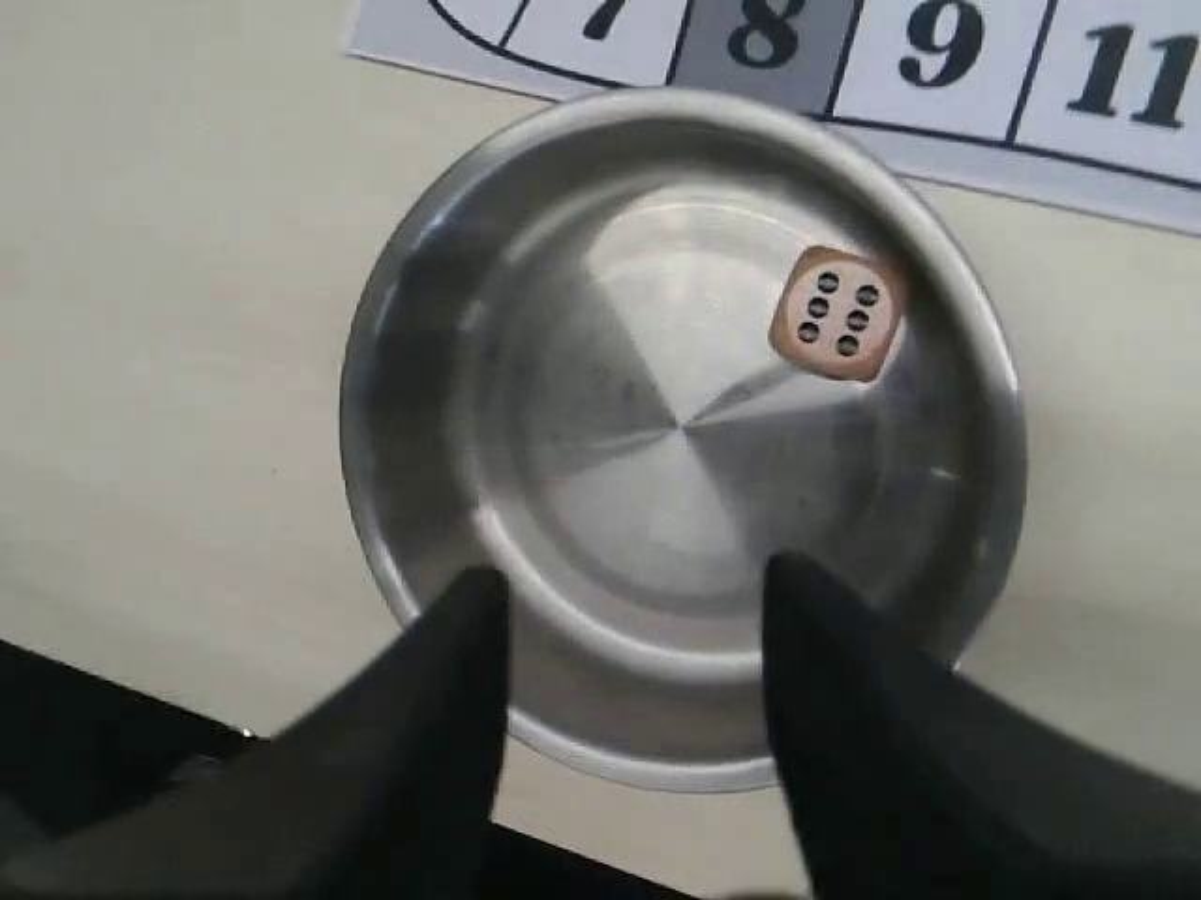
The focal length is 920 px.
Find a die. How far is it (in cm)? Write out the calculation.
Pixel: (839, 312)
Edges: (816, 372), (860, 257)
Size in the image = √((860 − 816)² + (372 − 257)²) = 123 px
Real size ≈ 3.0 cm
Depth = focal length × real size / size in the image = 920 × 3.0 / 123 = 22.4 cm
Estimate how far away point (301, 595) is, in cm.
32.8
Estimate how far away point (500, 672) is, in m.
0.11
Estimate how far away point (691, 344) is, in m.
0.27
